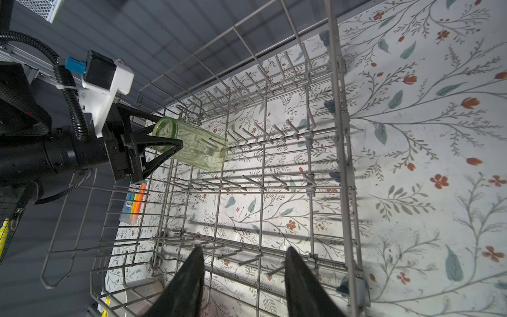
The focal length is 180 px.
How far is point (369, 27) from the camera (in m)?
0.339
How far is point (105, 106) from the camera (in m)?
0.227
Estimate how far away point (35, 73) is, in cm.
59.9
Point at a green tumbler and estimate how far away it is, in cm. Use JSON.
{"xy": [192, 145], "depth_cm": 32.4}
